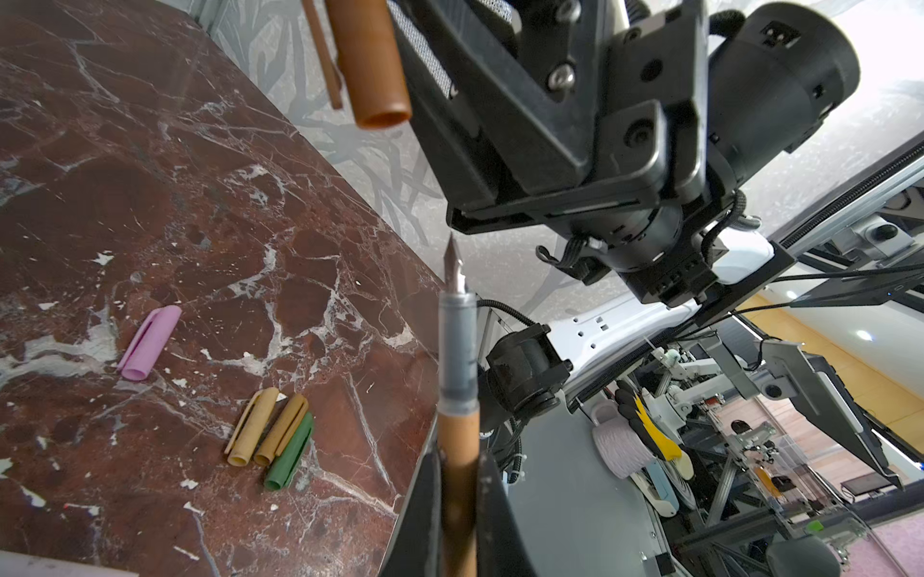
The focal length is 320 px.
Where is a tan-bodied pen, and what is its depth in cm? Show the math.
Position in the image: (460, 487)
Opposite edges: (438, 405), (479, 405)
Span in the image = 479 − 438 = 41 px
True span ≈ 1.1 cm
Depth = focal length × true span ÷ span in the image = 320 × 1.1 ÷ 41 = 8.6 cm
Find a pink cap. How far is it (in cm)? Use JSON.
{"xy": [149, 341], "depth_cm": 23.0}
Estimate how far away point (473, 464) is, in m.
0.084
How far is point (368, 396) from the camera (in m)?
0.350
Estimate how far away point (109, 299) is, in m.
0.237
